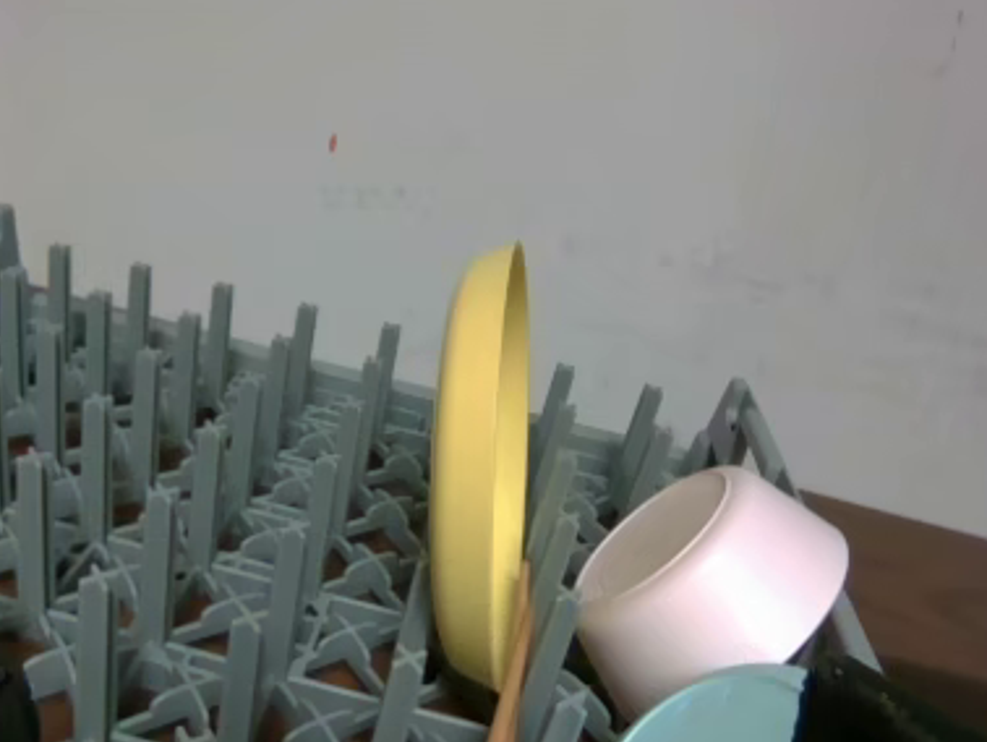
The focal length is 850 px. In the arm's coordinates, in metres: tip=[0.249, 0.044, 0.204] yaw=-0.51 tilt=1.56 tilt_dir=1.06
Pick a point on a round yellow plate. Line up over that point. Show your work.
Round yellow plate: pixel (484, 479)
Going straight down, the gripper lands: below the image
Error right in the image ≈ 0.039 m
Error up in the image ≈ 0.163 m
Image right, in the arm's axes = (cos(yaw), sin(yaw)) = (cos(-0.51), sin(-0.51)) = (0.873, -0.488)
Image up, in the arm's axes = (-sin(yaw), cos(yaw)) = (0.488, 0.873)
Move = error right × image right + error up × image up = 0.039 × (0.873, -0.488) + 0.163 × (0.488, 0.873) = (0.114, 0.123) m
Target = tip + move = (0.249, 0.044) + (0.114, 0.123) = (0.363, 0.167) m
Length of the move = √(0.114² + 0.123²) = 0.168 m
Lined up before moving (within 0.02 m)? 0.168 ≥ 0.02, so no
